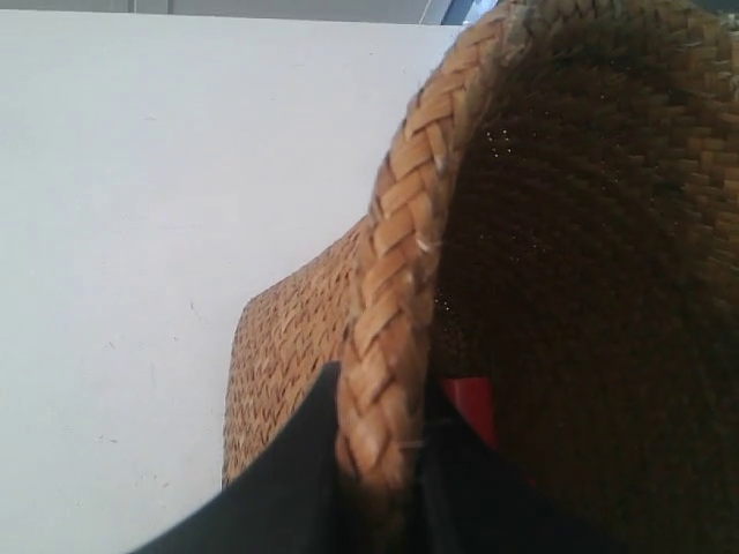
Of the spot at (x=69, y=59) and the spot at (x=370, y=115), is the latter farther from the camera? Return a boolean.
True

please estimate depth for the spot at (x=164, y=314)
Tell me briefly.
Roughly 40.0 cm.

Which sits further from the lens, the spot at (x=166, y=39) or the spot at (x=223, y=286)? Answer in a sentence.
The spot at (x=166, y=39) is farther.

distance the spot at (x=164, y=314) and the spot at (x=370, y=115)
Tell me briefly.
Approximately 32.0 cm.

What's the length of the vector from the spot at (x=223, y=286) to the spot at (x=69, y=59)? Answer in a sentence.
I get 28.0 cm.

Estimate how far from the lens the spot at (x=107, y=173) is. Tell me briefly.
46.0 cm or so.

